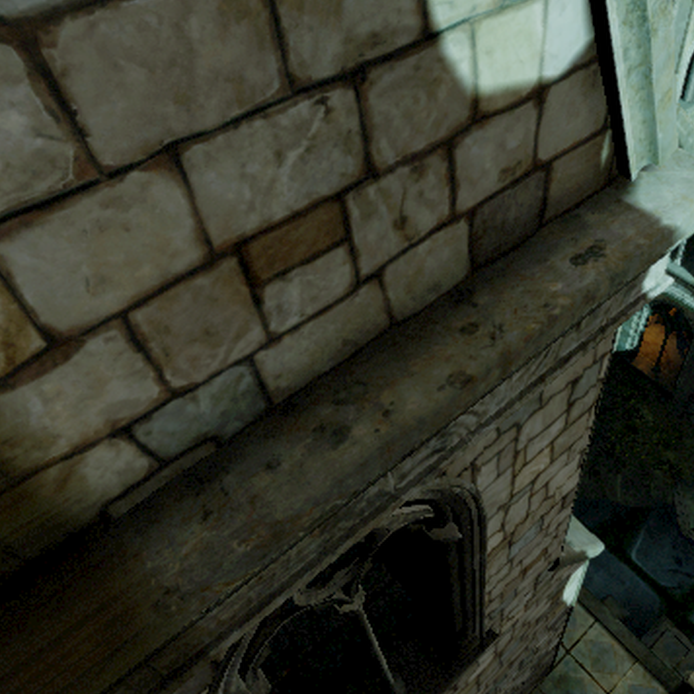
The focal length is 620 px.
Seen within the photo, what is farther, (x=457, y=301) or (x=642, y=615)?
(x=642, y=615)

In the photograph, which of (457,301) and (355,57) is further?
(457,301)

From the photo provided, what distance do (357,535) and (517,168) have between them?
1604mm

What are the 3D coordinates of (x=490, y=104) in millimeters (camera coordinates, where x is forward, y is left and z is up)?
(1960, -474, 795)

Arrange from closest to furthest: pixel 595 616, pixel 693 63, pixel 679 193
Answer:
pixel 679 193
pixel 595 616
pixel 693 63

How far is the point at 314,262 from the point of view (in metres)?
1.93

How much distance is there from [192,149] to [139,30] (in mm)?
281

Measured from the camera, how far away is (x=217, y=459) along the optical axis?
2151mm

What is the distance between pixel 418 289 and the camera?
2.32 metres

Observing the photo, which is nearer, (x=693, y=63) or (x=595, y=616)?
(x=595, y=616)

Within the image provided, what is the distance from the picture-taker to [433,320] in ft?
7.81

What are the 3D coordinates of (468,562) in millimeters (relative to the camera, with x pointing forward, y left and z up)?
(5061, -1021, -1748)

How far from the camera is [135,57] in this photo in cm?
131

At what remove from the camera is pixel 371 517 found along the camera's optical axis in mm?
2658

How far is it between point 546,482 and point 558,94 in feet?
11.9

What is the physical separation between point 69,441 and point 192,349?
1.26 feet

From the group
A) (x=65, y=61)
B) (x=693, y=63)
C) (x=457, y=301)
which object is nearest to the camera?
(x=65, y=61)

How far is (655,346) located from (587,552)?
1914 centimetres

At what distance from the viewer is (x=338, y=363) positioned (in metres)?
2.29

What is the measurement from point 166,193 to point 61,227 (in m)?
0.23

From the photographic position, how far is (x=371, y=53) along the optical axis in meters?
1.61

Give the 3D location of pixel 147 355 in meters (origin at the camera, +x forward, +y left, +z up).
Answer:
(1.78, 0.52, -0.02)

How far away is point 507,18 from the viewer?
179cm
